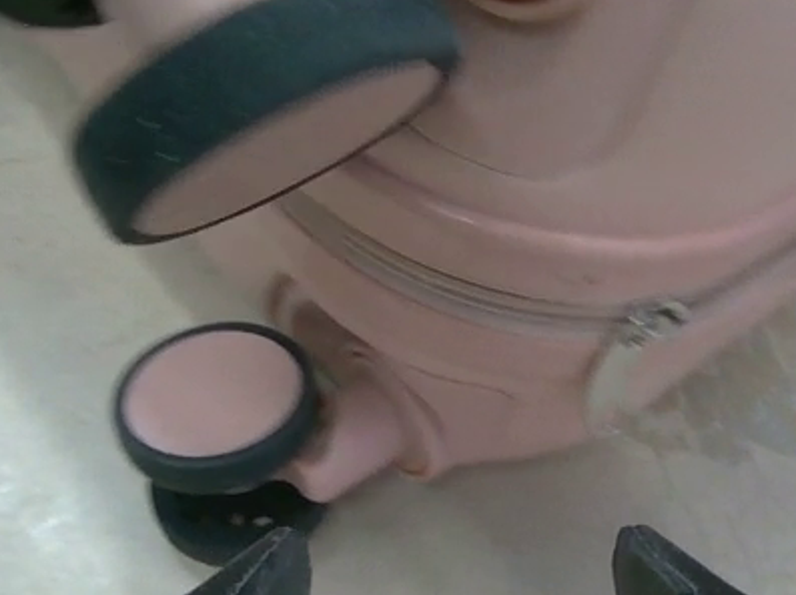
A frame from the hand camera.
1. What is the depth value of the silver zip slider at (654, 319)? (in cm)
19 cm
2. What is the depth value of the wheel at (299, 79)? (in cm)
10 cm
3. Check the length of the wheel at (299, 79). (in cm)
5 cm
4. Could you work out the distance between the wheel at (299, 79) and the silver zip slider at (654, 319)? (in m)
0.11 m
